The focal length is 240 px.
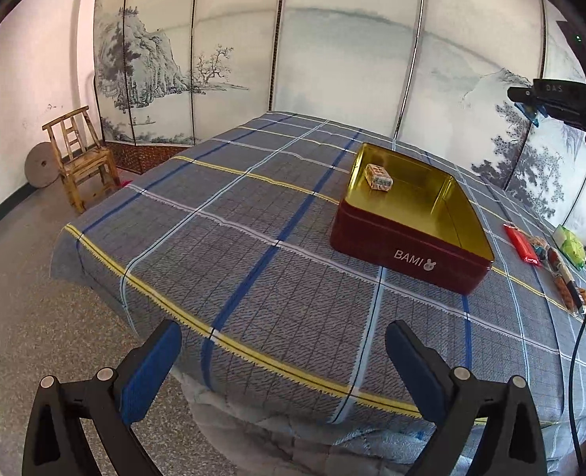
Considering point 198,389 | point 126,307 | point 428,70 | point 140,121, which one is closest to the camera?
point 126,307

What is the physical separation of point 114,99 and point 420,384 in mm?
1893

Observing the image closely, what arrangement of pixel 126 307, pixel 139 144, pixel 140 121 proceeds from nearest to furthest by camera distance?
1. pixel 126 307
2. pixel 140 121
3. pixel 139 144

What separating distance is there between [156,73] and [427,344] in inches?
60.23

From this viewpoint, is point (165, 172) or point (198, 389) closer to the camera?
point (198, 389)

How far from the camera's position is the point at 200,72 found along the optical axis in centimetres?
91.6

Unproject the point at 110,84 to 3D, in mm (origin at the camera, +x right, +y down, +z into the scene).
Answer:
(-1195, -1057, 1025)

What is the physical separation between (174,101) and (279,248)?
128.1cm

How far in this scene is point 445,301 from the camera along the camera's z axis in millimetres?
203

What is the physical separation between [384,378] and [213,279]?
15.3 cm

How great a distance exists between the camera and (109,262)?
0.614 ft

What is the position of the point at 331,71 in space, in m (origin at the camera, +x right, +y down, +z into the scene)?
(0.143, -0.600, 0.720)

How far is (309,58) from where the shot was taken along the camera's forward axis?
71.0cm

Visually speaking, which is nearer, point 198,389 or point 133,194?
point 198,389

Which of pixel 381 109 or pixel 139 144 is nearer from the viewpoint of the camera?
pixel 381 109

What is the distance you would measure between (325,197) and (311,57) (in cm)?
72.4

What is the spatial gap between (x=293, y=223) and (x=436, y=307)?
17.2cm

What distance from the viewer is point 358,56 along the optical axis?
64.9 centimetres

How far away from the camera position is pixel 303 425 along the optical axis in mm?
161

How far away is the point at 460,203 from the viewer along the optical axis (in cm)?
30.4

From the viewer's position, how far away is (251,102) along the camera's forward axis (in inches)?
35.93

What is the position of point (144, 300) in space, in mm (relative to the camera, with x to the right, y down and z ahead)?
(-126, 52, 173)

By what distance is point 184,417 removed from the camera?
538 millimetres
